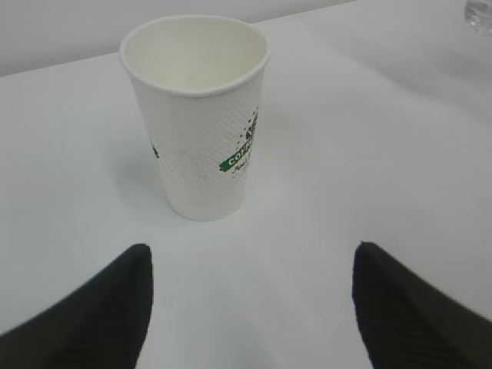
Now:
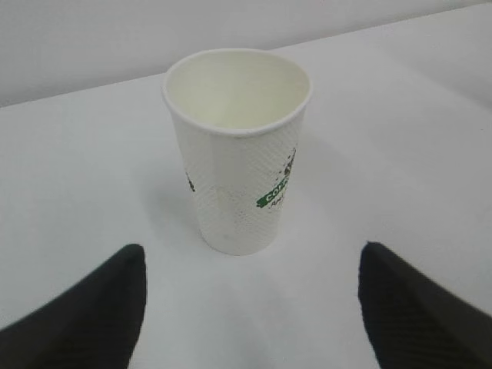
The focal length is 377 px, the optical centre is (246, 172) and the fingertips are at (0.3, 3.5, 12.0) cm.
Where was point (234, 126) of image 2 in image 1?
[192, 88]
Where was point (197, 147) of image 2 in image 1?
[157, 110]
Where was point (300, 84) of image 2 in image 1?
[258, 47]
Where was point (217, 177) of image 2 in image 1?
[178, 141]
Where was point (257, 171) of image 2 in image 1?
[217, 133]
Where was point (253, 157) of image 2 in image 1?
[212, 118]
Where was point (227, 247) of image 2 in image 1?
[194, 213]
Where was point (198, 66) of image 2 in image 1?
[157, 33]
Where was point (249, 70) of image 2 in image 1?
[209, 37]
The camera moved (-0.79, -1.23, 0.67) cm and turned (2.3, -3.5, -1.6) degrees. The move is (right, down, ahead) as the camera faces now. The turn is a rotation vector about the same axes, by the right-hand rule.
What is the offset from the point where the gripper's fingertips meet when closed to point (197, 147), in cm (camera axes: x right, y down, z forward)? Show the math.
Same point in image 1: (157, 110)
Lens distortion: small
Without the rotation = (157, 110) rotated by (-2.3, 3.5, 1.6) degrees = (183, 124)
Disparity in y = 124 - 147 = -23 px
Pixels from centre = 124 - 172 = -48 px
Depth = (focal length × move down - pixels from centre × move ahead) / disparity = (377 × (-1.23) - (-48) × 0.67) / (-23) = (-463.71 - (-32.16)) / (-23) = -431.55 / (-23) = 18.8 cm
Right of the camera = (x - centre x) × depth / focal length = (197 - 246) × 18.8 / 377 = -2.4 cm
Down from the camera = (y - centre y) × depth / focal length = (147 - 172) × 18.8 / 377 = -1.2 cm
From the fingertips = (right, down, depth) - fingertips = (-2.4, -1.2, 18.8) - (0.3, 3.5, 12.0) = (-2.7, -4.7, 6.8) cm
If I closed now, would that point be between the fingertips? no
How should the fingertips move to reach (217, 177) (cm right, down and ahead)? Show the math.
Same point in image 1: (178, 141)
Lens distortion: small
Without the rotation = (178, 141) rotated by (-2.3, 3.5, 1.6) degrees = (202, 155)
Disparity in y = 155 - 177 = -22 px
Pixels from centre = 155 - 172 = -17 px
Depth = (focal length × move down - pixels from centre × move ahead) / disparity = (377 × (-1.23) - (-17) × 0.67) / (-22) = (-463.71 - (-11.39)) / (-22) = -452.32 / (-22) = 20.6 cm
Right of the camera = (x - centre x) × depth / focal length = (217 - 246) × 20.6 / 377 = -1.6 cm
Down from the camera = (y - centre y) × depth / focal length = (177 - 172) × 20.6 / 377 = 0.3 cm
From the fingertips = (right, down, depth) - fingertips = (-1.6, 0.3, 20.6) - (0.3, 3.5, 12.0) = (-1.9, -3.2, 8.6) cm
If I closed now, would that point be between the fingertips? no
